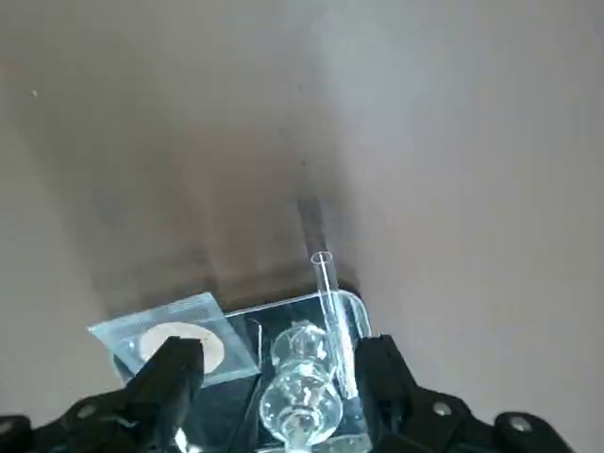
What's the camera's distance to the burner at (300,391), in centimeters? 35.1 cm
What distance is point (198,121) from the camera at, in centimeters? 31.5 cm
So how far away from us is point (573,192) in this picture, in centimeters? 32.1 cm
